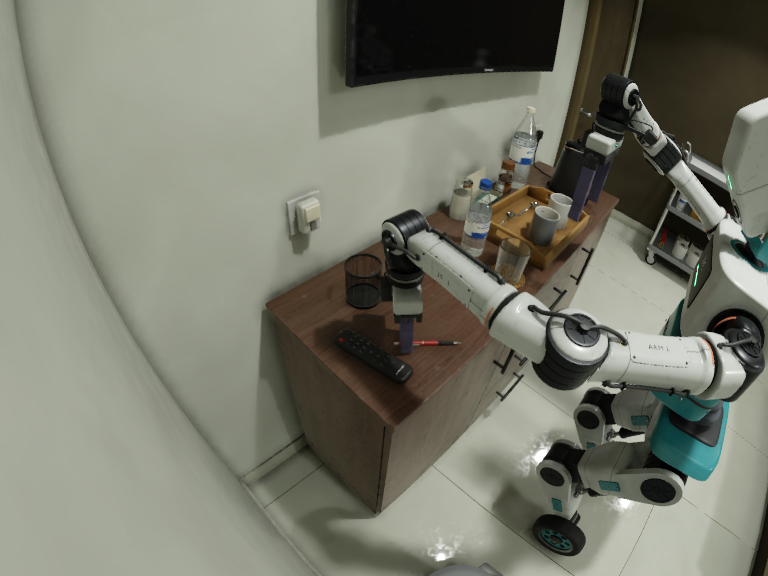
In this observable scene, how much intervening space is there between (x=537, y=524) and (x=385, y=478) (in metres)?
0.64

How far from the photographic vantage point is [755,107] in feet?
1.13

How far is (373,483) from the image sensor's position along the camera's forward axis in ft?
3.16

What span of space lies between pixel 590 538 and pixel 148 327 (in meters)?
1.60

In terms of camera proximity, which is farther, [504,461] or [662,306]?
[662,306]

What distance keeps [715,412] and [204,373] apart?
4.040 ft

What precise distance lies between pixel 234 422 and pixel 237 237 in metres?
0.59

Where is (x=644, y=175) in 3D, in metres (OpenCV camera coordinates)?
(2.142, -0.925, 2.486)

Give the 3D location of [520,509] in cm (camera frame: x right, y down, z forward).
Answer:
(51.8, 84.0, 119.3)

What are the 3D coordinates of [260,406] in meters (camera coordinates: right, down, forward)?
(-0.371, 0.356, 1.051)

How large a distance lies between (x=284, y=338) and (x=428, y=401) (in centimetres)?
39.2

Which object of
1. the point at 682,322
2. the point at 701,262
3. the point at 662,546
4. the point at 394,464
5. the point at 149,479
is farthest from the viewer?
the point at 662,546

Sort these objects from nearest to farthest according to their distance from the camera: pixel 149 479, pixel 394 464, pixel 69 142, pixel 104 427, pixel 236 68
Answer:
pixel 104 427
pixel 149 479
pixel 69 142
pixel 236 68
pixel 394 464

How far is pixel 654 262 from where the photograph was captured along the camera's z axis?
2346 millimetres

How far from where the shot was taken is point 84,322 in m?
0.26

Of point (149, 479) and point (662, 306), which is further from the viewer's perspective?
point (662, 306)

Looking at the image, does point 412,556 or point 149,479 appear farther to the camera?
point 412,556

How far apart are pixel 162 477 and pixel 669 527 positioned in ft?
6.00

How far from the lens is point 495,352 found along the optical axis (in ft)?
3.13

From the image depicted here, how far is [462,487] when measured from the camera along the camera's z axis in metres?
1.27

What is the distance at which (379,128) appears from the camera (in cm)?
82.4

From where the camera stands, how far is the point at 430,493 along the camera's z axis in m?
1.25

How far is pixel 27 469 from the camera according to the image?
6.5 centimetres
